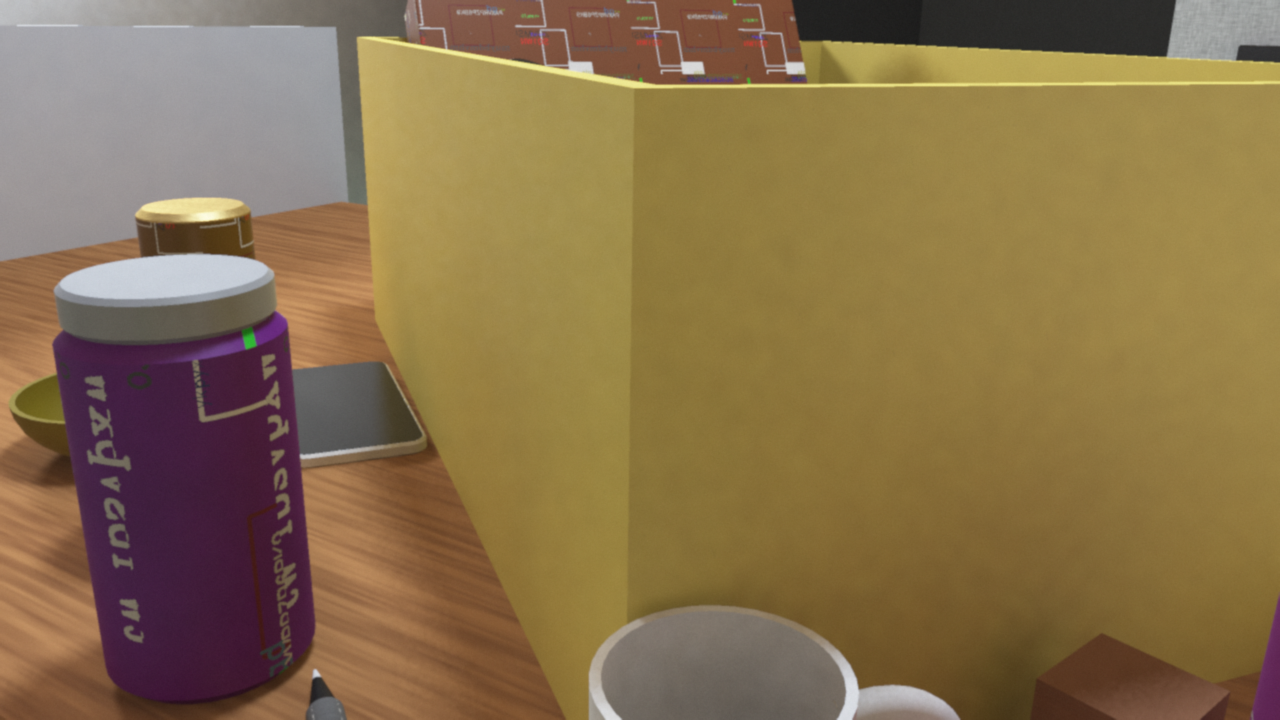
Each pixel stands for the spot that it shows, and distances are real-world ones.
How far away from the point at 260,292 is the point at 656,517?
0.16 metres

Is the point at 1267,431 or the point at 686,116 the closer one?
the point at 686,116

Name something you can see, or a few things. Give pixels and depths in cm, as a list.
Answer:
- phone (353, 415): 62.2 cm

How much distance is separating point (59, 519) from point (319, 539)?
0.433 feet

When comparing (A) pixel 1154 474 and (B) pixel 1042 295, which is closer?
(B) pixel 1042 295

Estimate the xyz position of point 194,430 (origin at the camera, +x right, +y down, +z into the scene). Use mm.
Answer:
(-145, 23, 338)

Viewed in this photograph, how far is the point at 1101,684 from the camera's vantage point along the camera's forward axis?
1.035 feet

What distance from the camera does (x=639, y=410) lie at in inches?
10.74

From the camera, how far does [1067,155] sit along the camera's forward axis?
0.30 m

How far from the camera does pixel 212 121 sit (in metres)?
1.20

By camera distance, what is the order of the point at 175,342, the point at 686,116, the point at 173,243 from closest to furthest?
the point at 686,116 → the point at 175,342 → the point at 173,243

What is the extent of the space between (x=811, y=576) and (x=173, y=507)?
0.21 meters

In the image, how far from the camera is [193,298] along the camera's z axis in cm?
33.1

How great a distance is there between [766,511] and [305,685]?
0.20m

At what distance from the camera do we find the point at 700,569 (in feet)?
0.97

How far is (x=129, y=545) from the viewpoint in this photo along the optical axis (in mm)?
347

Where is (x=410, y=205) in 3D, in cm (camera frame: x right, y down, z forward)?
(-13.3, -8.9, 60.4)

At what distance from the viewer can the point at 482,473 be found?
473 mm
